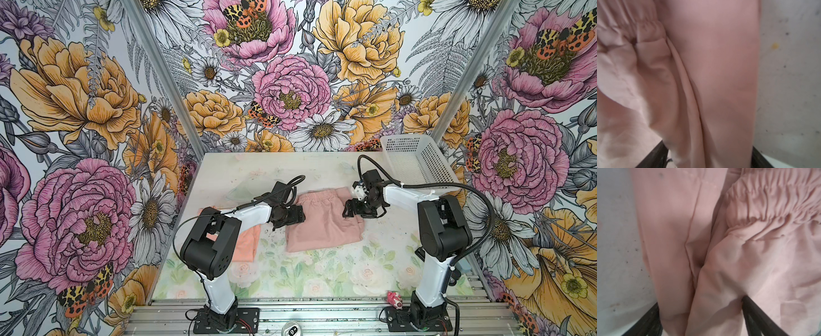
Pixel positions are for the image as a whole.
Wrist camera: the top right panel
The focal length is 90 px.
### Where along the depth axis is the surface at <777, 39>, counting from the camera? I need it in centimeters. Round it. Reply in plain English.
The surface at <777, 39> sits 7 cm from the camera.

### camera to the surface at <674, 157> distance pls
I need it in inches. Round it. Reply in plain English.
The distance between the lens and the surface at <674, 157> is 3 in.

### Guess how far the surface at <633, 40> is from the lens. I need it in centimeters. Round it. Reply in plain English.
Measured from the camera, the surface at <633, 40> is 6 cm away.

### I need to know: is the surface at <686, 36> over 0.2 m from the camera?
no

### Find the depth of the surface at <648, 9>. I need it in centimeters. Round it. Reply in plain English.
The camera sees the surface at <648, 9> at a depth of 6 cm.

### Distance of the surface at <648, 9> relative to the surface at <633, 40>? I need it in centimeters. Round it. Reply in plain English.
The segment joining the surface at <633, 40> and the surface at <648, 9> has a length of 2 cm.

